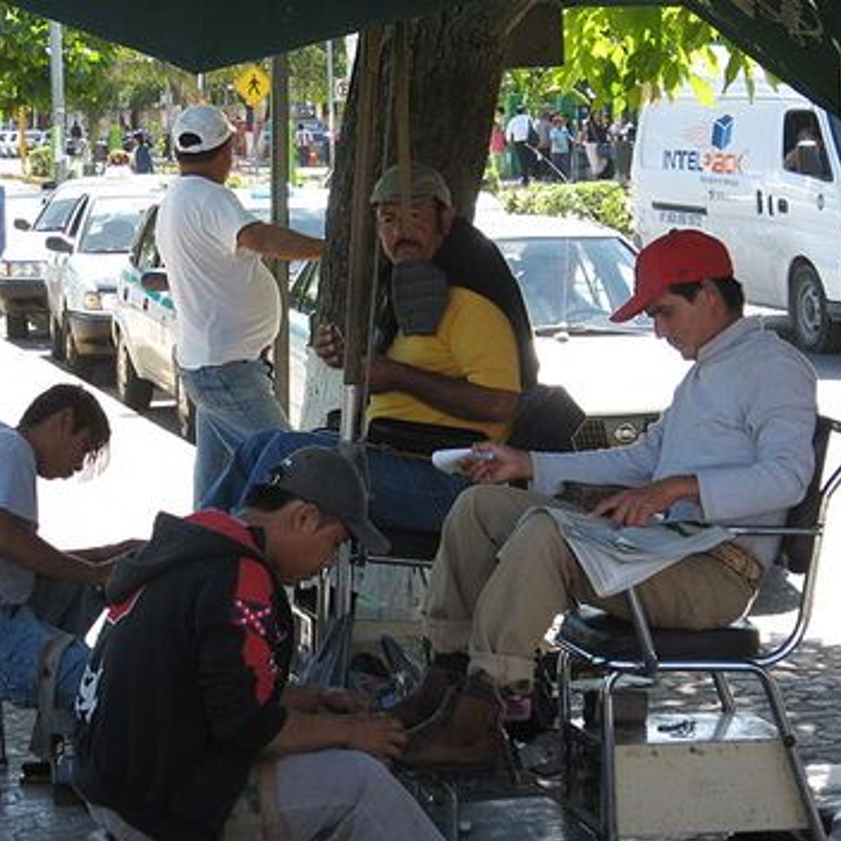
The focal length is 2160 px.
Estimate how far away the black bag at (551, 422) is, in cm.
681.6
